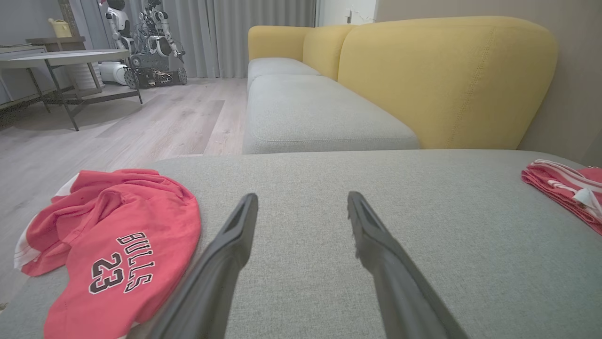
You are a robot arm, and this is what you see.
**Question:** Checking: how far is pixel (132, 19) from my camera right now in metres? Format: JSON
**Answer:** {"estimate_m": 2.872}

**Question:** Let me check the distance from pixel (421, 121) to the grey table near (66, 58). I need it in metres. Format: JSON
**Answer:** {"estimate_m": 2.120}

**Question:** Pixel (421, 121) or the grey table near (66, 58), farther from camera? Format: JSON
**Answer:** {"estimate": "grey table near (66, 58)"}

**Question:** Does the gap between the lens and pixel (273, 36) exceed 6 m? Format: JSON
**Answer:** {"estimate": false}

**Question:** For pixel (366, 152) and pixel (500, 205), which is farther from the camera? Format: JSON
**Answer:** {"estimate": "pixel (366, 152)"}

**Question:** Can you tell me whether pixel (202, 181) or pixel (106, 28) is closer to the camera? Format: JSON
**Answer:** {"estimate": "pixel (202, 181)"}

